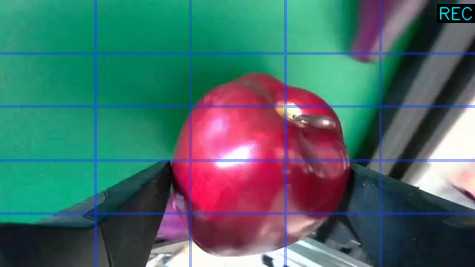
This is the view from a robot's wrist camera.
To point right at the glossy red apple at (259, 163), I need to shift 0.1 inches to the left and 0.8 inches up.
